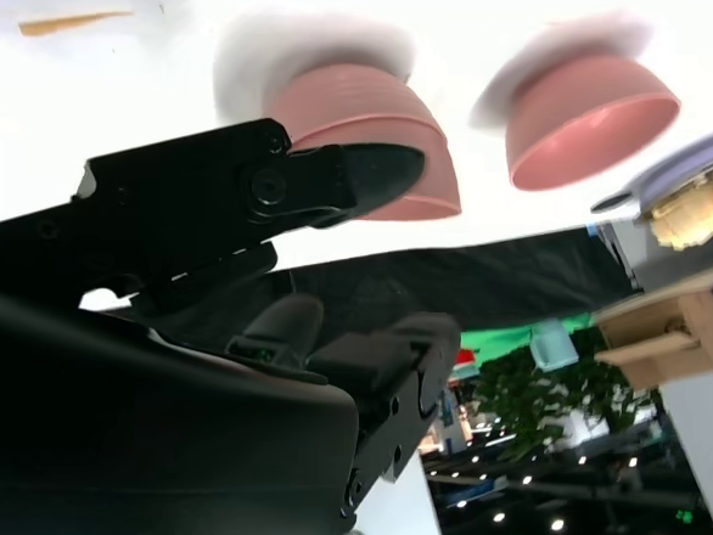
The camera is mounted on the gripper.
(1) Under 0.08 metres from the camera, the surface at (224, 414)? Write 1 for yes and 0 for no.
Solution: 1
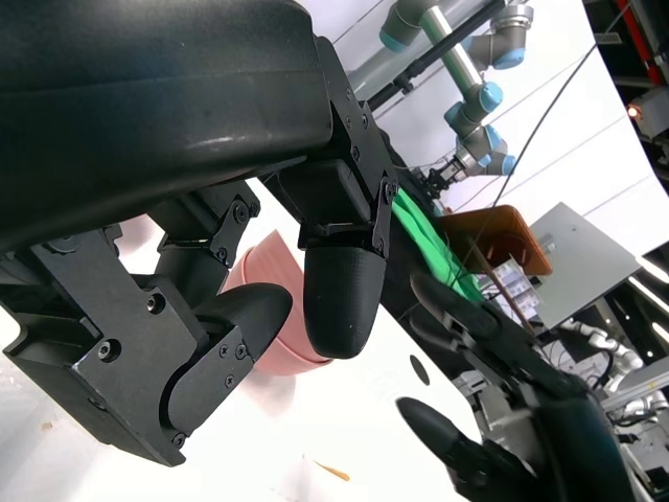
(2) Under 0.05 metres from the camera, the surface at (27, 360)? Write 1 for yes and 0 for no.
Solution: 0
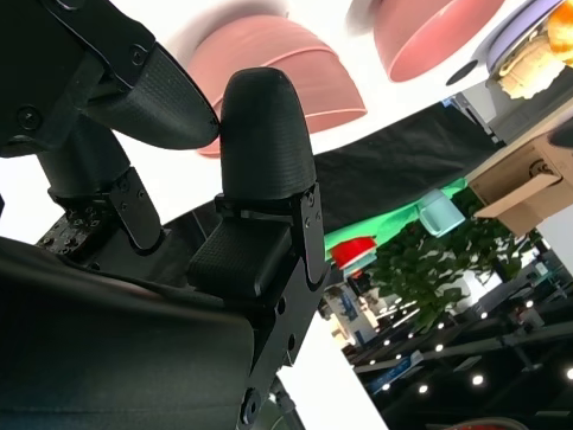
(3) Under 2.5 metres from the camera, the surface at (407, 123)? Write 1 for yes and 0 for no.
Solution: 1
